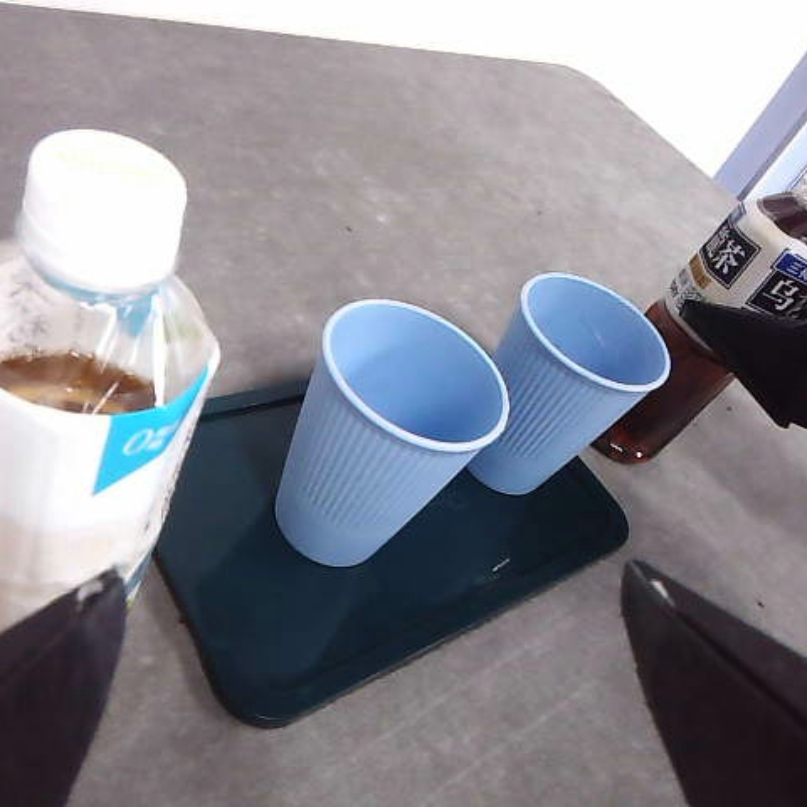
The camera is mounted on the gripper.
In the left-right direction, the white cap at pixel column 100, row 219 is displaced from the claw by 53 mm to the left.
The bottle at pixel column 78, row 357 is positioned to the gripper's left.
Depth-wise, along the approach, the white cap at pixel column 100, row 219 lies in front of the fingers by 44 mm.
In the gripper frame, the vertical correction needed to align with the tray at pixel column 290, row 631 is 139 mm down.
The off-center distance of the tray from the gripper centerline is 38 mm to the left.
The estimated depth of the tray from the camera is 334 mm.
